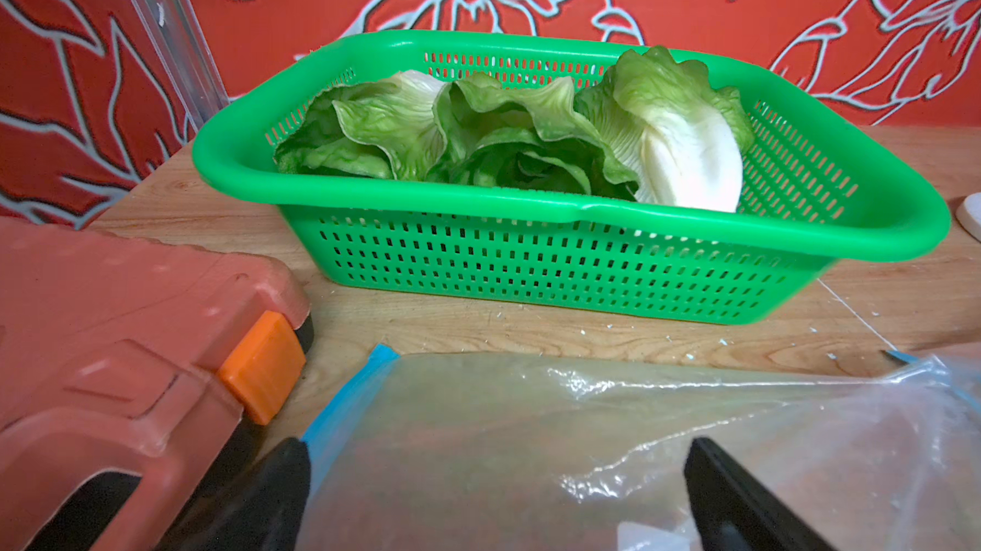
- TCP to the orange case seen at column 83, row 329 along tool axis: 0.056 meters
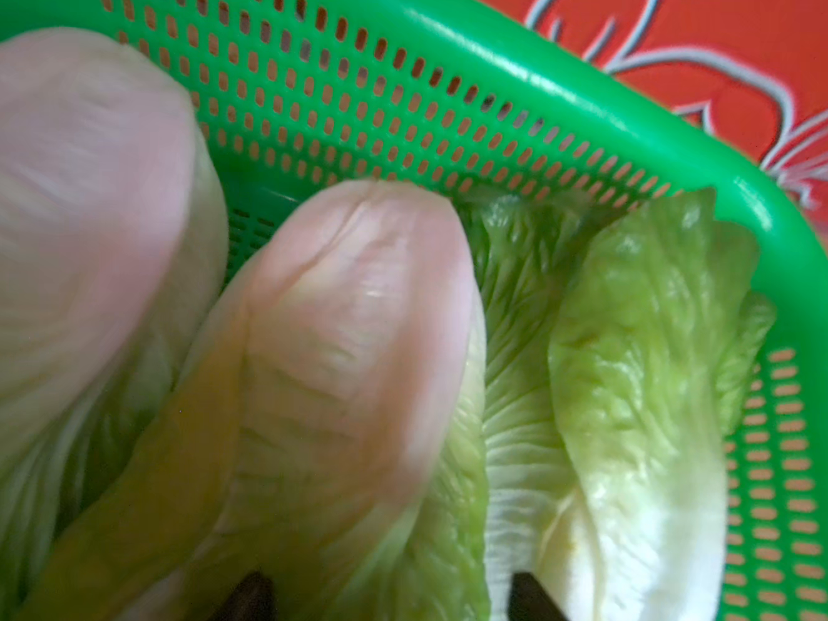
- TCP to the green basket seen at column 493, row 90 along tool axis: 0.119 meters
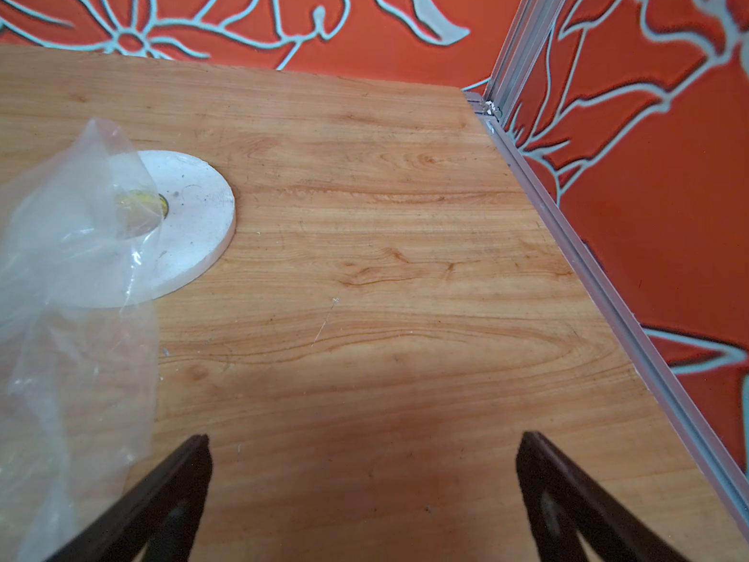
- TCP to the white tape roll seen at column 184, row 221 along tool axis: 0.137 meters
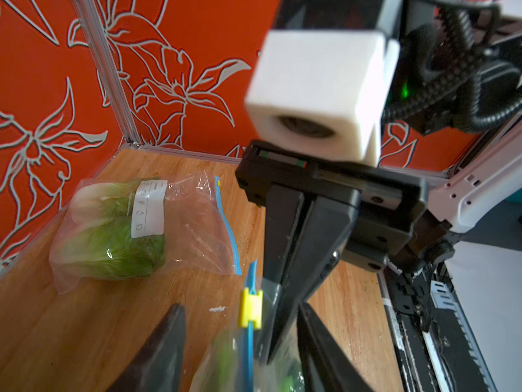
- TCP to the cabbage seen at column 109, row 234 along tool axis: 0.237 meters
